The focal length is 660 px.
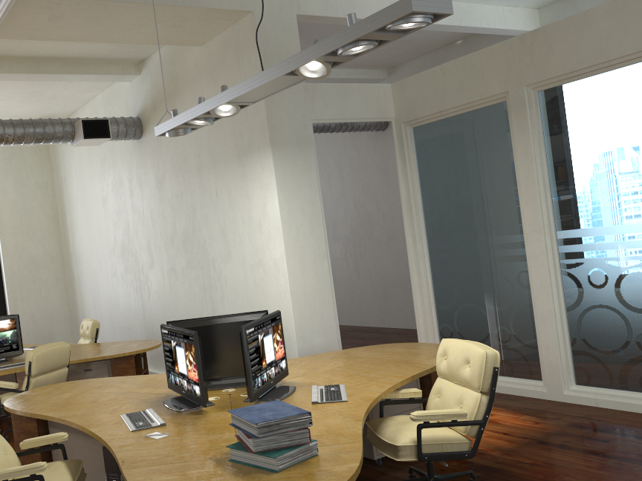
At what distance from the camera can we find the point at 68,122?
8.14m

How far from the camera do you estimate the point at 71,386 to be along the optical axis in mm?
5612

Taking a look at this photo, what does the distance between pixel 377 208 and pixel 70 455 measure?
818 cm

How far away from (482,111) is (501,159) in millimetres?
527

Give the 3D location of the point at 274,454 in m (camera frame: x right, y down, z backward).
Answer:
(-0.22, 1.02, -3.16)

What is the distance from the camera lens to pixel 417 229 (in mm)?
7821

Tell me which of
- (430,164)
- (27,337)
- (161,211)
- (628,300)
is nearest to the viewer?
(628,300)

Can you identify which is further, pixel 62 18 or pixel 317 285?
pixel 317 285

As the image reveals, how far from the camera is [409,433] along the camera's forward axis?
14.1ft

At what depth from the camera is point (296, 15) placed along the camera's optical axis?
710 centimetres

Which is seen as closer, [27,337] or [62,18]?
[62,18]

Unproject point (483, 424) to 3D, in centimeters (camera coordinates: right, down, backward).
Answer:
(95, 112, -428)

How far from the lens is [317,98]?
23.4 feet

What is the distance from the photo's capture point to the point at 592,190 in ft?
21.0

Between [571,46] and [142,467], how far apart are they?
5.13 metres

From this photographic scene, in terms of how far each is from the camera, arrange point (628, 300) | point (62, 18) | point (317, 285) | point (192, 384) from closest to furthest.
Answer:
1. point (192, 384)
2. point (62, 18)
3. point (628, 300)
4. point (317, 285)

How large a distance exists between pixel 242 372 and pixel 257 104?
9.71 ft

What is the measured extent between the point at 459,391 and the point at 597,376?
2.59m

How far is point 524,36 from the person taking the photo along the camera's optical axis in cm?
663

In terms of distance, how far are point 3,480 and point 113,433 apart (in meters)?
0.71

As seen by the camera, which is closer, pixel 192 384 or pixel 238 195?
pixel 192 384

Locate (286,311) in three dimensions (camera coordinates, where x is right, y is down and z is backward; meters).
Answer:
(-0.35, 0.72, -6.79)

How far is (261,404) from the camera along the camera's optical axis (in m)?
3.51
